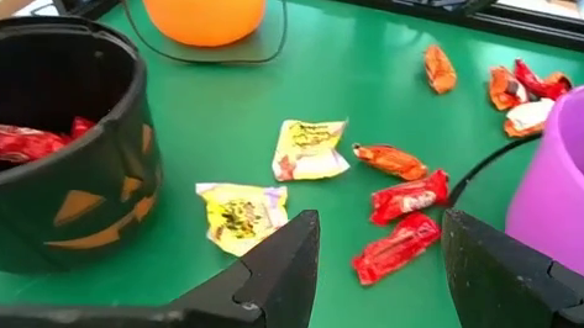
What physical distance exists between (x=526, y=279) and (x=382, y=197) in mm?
299

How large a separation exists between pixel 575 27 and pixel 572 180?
49.7 centimetres

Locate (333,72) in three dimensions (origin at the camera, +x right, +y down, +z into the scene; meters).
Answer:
(0.054, -0.117, 0.506)

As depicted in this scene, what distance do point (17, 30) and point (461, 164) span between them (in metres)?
0.411

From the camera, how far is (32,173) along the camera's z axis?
222 millimetres

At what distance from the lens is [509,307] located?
2.59 inches

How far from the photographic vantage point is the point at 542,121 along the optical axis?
0.432 m

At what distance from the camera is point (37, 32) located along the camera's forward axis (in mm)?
331

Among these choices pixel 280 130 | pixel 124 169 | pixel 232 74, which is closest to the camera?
pixel 124 169

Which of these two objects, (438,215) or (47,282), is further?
(438,215)

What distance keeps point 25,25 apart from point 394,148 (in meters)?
0.327

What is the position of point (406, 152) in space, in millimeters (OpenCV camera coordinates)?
(123, -12, 416)

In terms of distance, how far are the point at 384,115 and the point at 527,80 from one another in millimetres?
197

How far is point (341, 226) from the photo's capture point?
1.166ft

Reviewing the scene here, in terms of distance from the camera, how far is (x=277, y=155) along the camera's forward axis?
15.76 inches

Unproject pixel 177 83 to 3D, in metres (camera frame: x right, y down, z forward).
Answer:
(-0.134, -0.096, 0.486)

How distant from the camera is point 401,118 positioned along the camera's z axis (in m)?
0.451

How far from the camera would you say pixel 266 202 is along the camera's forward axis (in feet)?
1.148

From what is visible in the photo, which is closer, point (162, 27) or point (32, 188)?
point (32, 188)

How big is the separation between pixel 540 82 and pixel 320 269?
0.371 m

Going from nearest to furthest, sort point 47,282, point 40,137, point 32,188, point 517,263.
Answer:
1. point 517,263
2. point 32,188
3. point 47,282
4. point 40,137

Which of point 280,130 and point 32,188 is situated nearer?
point 32,188

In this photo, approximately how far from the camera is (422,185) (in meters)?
0.363
